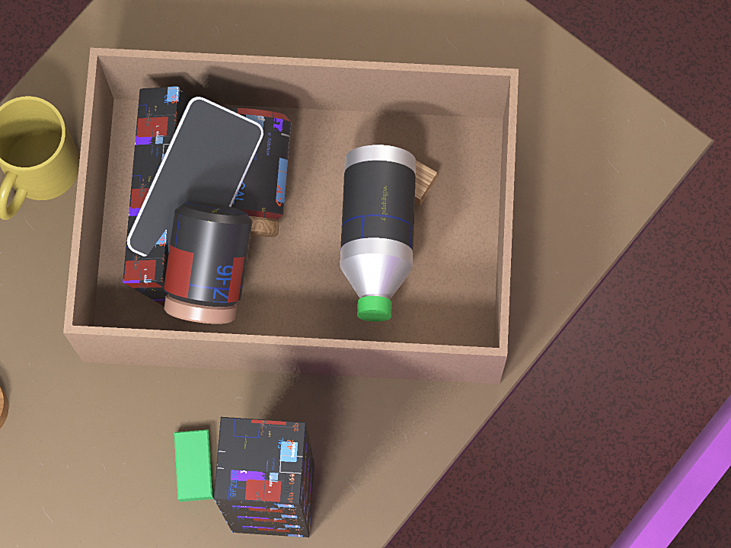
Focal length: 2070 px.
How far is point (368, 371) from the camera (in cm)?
186.1
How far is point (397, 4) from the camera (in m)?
1.975
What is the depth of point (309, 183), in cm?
192.8
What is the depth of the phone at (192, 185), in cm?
179.2
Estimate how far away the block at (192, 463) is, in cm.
186.0
